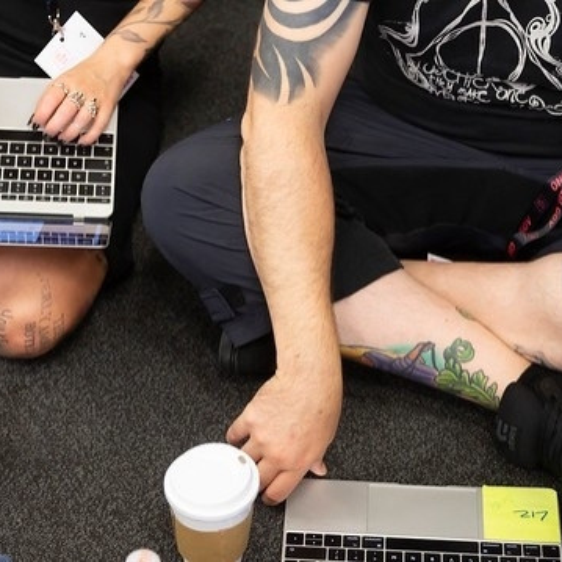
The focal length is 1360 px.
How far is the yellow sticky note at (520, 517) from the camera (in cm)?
160.1
